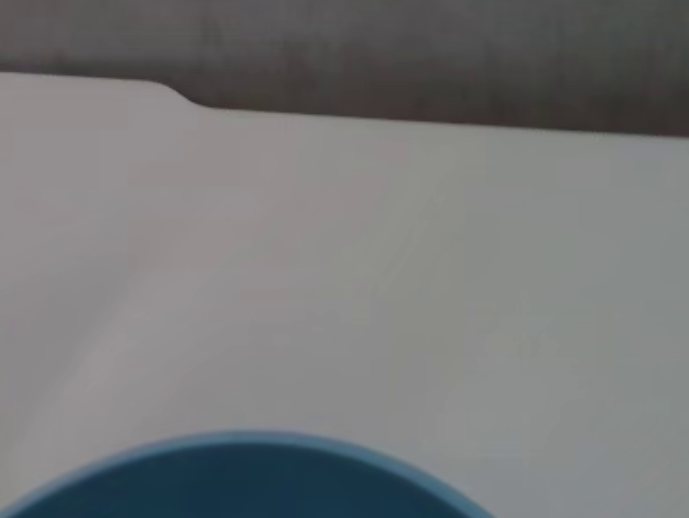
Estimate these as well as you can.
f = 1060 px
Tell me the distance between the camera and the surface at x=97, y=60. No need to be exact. 62 cm
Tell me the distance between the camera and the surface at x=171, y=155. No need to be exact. 53 cm
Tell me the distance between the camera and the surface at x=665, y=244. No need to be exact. 41 cm
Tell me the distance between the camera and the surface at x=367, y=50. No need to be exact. 53 cm
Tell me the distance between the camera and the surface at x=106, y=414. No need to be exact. 39 cm
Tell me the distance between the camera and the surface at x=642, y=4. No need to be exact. 46 cm
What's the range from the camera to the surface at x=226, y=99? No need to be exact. 59 cm
